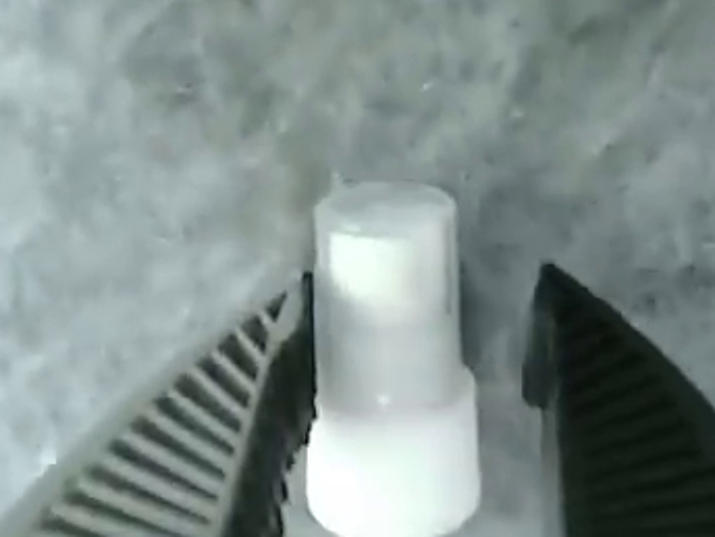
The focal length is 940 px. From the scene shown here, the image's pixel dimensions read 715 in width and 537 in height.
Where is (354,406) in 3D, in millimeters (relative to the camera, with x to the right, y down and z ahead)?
(0, 17, 119)

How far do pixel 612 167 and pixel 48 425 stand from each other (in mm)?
86

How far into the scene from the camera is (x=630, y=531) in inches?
3.41

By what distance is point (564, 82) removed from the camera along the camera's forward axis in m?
0.114

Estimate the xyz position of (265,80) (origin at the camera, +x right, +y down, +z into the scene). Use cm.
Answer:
(-1.2, -2.3, 11.7)

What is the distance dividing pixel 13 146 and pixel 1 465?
0.157 feet

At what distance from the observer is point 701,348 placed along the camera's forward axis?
12.6 centimetres

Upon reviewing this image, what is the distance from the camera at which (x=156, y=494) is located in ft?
0.309

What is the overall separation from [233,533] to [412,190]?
0.157 ft

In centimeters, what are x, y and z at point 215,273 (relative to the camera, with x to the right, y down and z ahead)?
(-1.9, 0.1, 12.7)

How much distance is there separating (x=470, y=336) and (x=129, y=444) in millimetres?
49

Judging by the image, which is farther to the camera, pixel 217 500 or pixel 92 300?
pixel 92 300

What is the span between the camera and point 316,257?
119 millimetres

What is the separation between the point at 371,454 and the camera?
0.120 metres

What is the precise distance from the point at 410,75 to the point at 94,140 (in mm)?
41

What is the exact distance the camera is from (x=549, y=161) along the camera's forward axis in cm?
11.8

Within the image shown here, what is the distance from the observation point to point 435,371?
0.118m

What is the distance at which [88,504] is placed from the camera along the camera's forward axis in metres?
0.093

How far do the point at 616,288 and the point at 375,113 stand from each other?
40 millimetres

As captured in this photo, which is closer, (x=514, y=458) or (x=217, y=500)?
(x=217, y=500)
